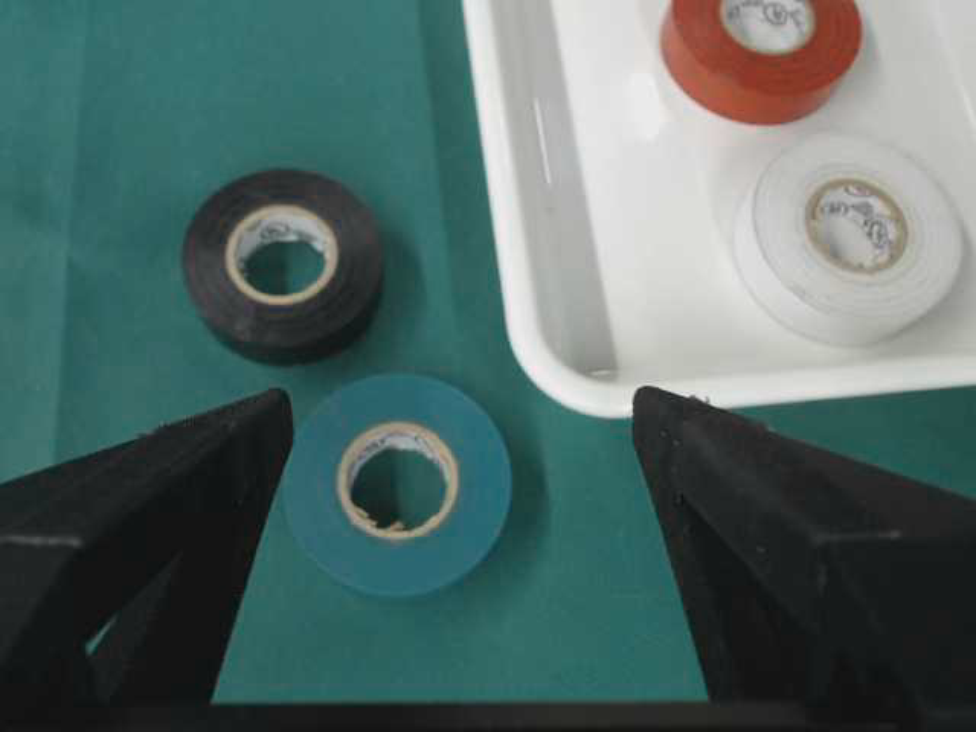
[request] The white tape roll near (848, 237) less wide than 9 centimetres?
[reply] Yes.
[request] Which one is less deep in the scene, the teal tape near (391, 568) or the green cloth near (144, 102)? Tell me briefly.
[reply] Should be the teal tape.
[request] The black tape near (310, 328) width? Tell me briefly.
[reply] Approximately 6.4 centimetres.
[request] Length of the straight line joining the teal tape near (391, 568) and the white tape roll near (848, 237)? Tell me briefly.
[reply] 20.1 centimetres or so.
